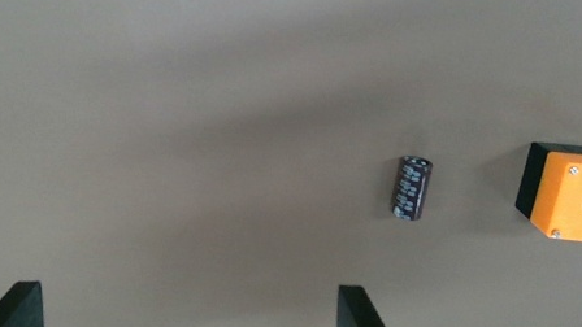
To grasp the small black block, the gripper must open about 0.031 m.
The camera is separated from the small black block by 0.509 m.
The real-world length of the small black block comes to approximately 0.066 m.
